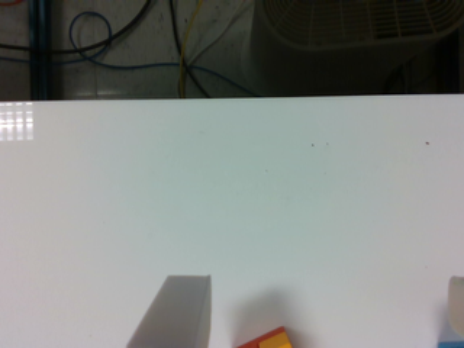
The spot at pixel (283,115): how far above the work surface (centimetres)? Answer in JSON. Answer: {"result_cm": 0.0}
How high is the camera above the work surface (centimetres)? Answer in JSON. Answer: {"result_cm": 31.3}
